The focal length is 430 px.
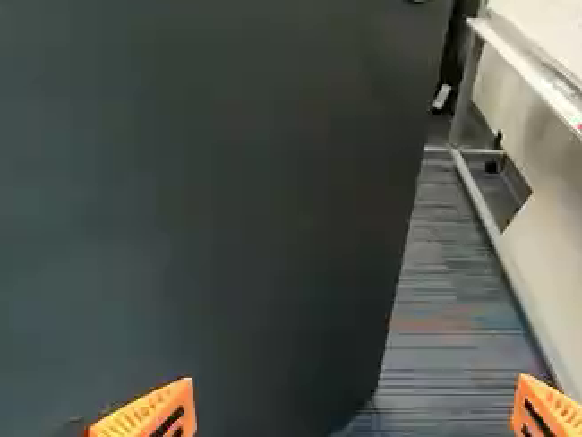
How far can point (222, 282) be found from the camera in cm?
60.2

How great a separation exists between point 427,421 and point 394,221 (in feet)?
2.080

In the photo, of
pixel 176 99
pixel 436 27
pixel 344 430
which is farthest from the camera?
pixel 344 430

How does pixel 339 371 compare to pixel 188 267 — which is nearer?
pixel 188 267

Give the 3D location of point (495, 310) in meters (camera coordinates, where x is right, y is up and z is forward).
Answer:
(0.708, -0.314, 1.378)

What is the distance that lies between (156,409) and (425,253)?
1583mm

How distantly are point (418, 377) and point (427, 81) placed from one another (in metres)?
0.855

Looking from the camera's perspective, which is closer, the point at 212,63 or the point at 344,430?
the point at 212,63

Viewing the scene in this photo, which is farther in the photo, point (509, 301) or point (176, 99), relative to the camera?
point (509, 301)

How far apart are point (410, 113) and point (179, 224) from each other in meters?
0.393

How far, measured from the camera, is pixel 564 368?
3.625 feet

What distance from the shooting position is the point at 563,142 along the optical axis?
1585 millimetres

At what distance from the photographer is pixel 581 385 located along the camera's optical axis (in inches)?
40.87

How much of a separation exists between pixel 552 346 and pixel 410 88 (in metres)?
0.981

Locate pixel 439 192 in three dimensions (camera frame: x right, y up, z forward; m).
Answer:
(0.706, 0.125, 1.999)

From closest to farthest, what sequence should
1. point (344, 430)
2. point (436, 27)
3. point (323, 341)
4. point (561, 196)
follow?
point (436, 27)
point (323, 341)
point (344, 430)
point (561, 196)

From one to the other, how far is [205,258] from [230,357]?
0.205m

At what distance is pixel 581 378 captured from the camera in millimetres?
1046

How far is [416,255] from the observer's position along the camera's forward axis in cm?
162.3

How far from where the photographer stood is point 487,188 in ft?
6.627

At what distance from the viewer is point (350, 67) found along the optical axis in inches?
22.35

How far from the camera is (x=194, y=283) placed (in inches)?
22.56

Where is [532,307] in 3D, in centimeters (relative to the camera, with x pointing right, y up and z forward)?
(79.8, -28.5, 129.7)
